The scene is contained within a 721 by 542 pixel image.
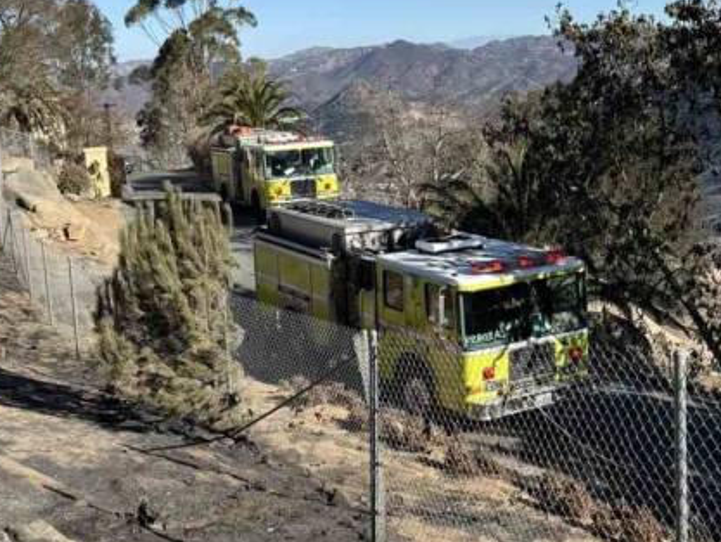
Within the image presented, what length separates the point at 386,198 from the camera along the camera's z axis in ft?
129

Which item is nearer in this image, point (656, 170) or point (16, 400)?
point (16, 400)

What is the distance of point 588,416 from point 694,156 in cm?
601

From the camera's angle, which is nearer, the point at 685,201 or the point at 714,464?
the point at 714,464

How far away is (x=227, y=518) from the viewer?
341 inches

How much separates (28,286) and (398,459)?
10149 mm

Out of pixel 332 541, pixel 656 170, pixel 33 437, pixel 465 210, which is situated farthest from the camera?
pixel 465 210

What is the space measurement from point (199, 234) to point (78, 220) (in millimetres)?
17791

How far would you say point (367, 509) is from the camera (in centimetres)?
923

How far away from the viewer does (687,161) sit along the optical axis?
18.0 meters

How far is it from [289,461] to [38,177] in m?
21.7

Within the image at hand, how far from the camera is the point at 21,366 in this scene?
14.1 metres

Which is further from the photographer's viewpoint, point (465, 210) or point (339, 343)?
point (465, 210)

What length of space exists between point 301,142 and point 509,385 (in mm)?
17864

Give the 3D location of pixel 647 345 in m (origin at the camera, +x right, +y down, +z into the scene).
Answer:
(4.91, 1.27, 18.01)

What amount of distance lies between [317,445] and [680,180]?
31.5 ft

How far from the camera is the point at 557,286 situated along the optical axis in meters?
13.3

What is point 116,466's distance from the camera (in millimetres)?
9818

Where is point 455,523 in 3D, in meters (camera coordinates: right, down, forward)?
(0.82, 2.18, 9.13)

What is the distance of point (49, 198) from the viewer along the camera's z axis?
94.0ft

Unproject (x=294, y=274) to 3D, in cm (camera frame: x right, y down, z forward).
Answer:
(-100, 5, 1636)

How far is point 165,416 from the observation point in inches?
463

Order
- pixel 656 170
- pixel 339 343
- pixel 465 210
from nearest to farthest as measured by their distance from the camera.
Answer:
pixel 339 343 → pixel 656 170 → pixel 465 210
